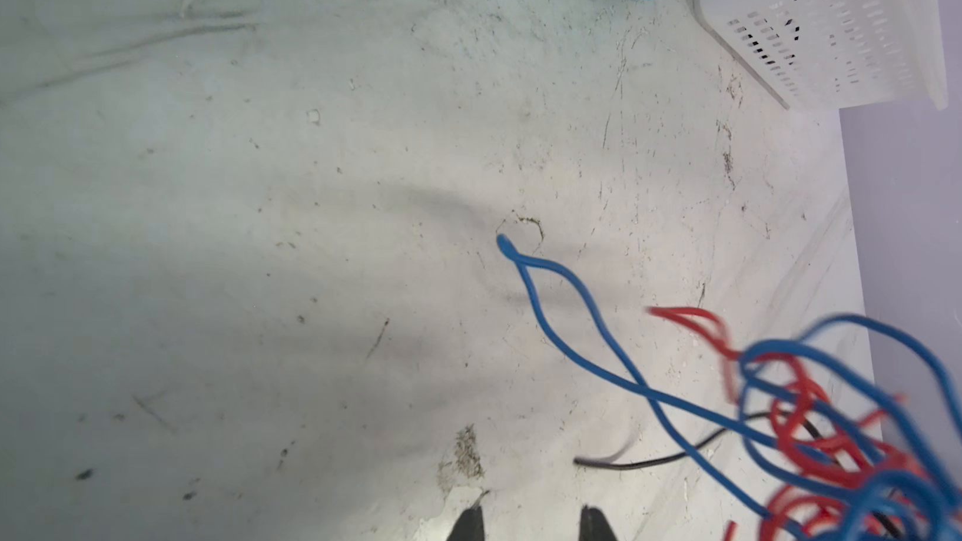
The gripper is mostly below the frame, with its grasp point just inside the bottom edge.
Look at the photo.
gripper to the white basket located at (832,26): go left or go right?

right

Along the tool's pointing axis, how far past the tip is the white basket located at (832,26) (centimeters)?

25.0

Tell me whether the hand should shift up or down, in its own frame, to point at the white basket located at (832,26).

up

